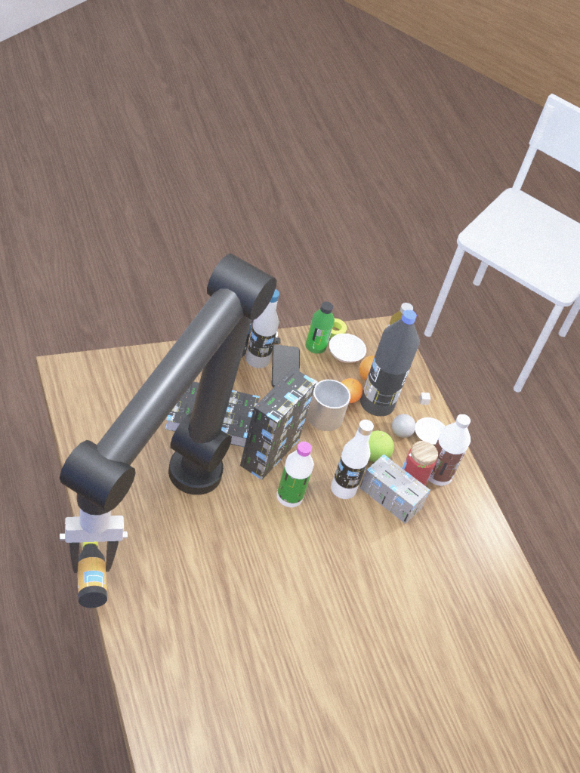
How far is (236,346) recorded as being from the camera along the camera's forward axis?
7.090 feet

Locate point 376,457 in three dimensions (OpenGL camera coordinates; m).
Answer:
(0.200, -0.163, -2.550)

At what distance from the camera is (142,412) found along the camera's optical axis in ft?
6.486

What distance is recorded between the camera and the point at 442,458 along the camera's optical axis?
2512mm

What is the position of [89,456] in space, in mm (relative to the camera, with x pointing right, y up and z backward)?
(-353, -123, -1942)

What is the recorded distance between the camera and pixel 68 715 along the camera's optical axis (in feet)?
9.376

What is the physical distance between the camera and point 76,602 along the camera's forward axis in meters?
3.073

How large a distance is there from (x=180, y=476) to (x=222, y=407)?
233 millimetres

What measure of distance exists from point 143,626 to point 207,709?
0.214 meters

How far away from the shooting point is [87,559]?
7.099 ft

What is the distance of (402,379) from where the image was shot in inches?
102.28

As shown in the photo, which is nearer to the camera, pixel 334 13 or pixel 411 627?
pixel 411 627

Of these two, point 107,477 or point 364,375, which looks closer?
point 107,477

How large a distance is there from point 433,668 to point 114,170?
8.802 ft

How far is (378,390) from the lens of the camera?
2624 millimetres

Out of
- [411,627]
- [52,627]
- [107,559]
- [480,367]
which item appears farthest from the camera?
[480,367]

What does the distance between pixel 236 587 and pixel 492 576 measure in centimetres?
57.5
